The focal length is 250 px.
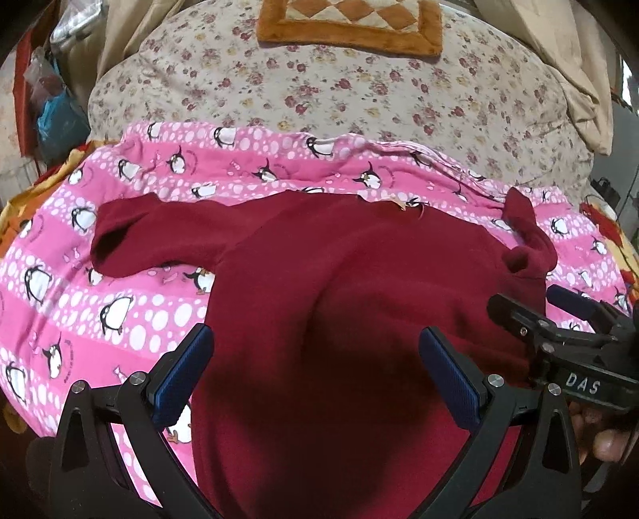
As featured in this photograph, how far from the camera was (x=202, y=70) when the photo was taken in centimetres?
37.9

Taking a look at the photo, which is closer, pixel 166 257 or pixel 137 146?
pixel 166 257

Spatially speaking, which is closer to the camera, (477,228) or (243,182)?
(477,228)

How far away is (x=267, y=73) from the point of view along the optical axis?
38.4 cm

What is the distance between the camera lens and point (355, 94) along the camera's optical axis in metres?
0.39

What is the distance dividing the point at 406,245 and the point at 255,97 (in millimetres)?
407

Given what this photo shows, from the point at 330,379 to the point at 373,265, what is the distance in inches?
4.81

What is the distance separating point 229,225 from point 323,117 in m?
0.29

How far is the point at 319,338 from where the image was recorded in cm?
17.1

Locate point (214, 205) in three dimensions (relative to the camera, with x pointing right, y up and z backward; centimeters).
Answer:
(-13.7, 7.7, -30.6)

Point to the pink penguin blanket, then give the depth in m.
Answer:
[120,312], 0.184 m

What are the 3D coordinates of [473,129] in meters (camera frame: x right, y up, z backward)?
(0.343, 0.289, -0.397)

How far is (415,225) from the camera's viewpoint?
31.3 centimetres

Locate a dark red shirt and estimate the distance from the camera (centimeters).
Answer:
(358, 287), 20.6 centimeters

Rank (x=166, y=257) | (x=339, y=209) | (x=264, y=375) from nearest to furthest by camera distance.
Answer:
(x=264, y=375), (x=166, y=257), (x=339, y=209)

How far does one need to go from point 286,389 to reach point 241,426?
1.62 inches

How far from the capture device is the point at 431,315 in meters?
0.18

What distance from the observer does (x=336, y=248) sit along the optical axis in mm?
239

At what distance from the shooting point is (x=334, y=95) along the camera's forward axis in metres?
0.39
